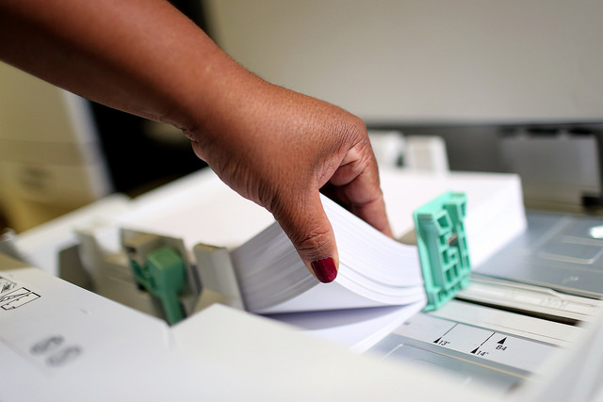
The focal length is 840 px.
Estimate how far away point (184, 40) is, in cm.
51.6
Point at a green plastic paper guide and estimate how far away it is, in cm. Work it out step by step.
Position in the image: (443, 248)
Opposite edges: (438, 308), (443, 194)
Apparent size = sqrt((443 - 438)**2 + (308 - 194)**2) = 114 px
True size ~ 9.0 cm
Distance = focal length * true size / apparent size = 840 * 9.0 / 114 = 66.3 cm
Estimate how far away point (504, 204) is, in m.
0.765
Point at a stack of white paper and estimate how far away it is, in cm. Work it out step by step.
Position in the image: (353, 280)
Opposite edges: (236, 272), (419, 268)
Apparent size = sqrt((419 - 236)**2 + (272 - 268)**2) = 183 px
True size ~ 13.6 cm
Distance = focal length * true size / apparent size = 840 * 13.6 / 183 = 62.4 cm
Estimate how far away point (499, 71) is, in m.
0.824
